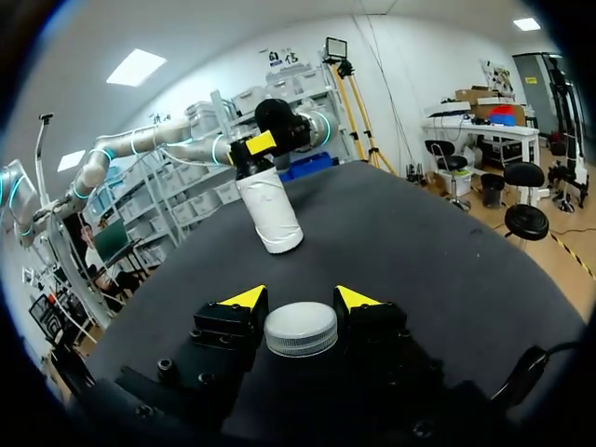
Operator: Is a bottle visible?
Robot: yes
